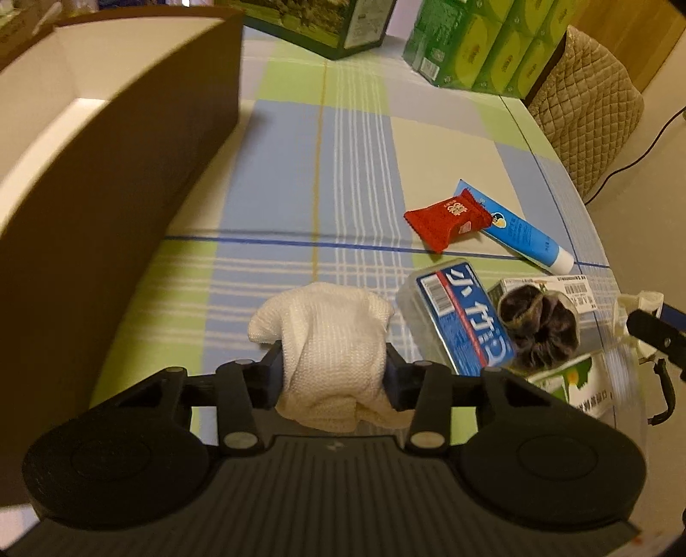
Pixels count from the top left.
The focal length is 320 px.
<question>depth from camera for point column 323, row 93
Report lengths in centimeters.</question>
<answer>about 31.9 cm</answer>
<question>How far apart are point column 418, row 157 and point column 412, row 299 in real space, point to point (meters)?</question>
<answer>about 0.165 m</answer>
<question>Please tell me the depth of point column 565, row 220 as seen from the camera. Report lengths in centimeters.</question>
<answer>about 31.8 cm</answer>
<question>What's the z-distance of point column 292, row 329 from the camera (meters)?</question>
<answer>about 0.139 m</answer>
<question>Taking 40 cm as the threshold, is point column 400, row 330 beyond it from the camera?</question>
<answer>no</answer>
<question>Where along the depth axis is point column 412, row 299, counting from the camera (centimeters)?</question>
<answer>about 20.5 cm</answer>
